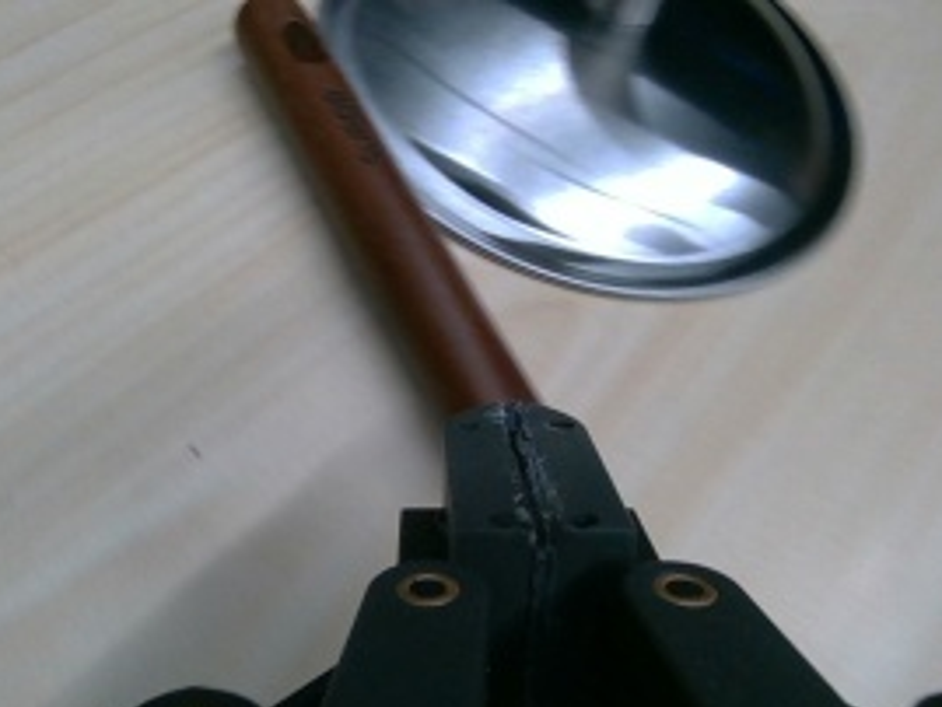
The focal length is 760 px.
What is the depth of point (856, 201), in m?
0.20
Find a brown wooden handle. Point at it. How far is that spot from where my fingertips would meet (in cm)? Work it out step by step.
Where the fingertips would meet: at (506, 470), depth ≈ 11.4 cm
Brown wooden handle: at (390, 225), depth ≈ 15.4 cm
Ahead = object depth − fingertip depth = 15.4 − 11.4 = 4.0 cm
Right of the fingertips ≈ -2.0 cm
Down from the fingertips ≈ -4.7 cm
Total distance = √(ahead² + right² + down²) = √(4.0² + (-2.0)² + (-4.7)²) = 6.5 cm
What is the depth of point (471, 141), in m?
0.18
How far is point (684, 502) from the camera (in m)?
0.15
